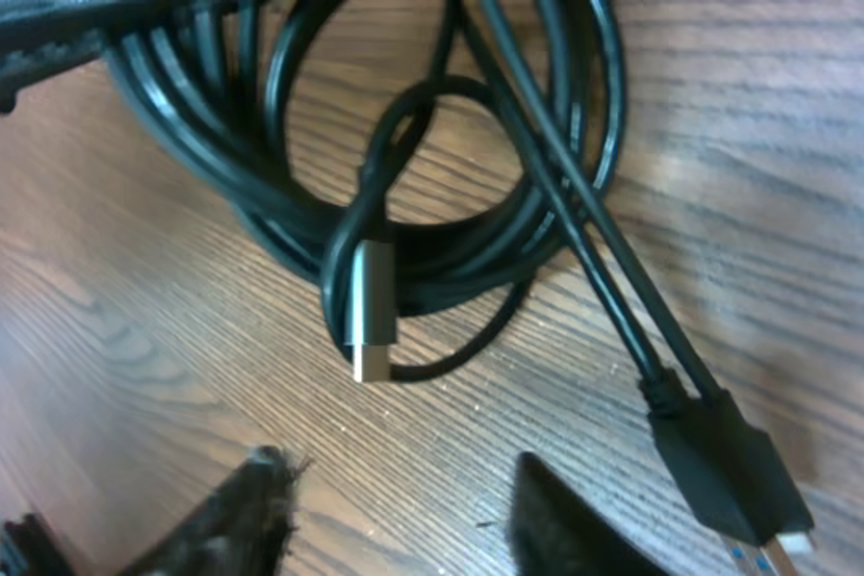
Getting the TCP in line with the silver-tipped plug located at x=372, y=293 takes 0.7 centimeters left and 2.6 centimeters up.
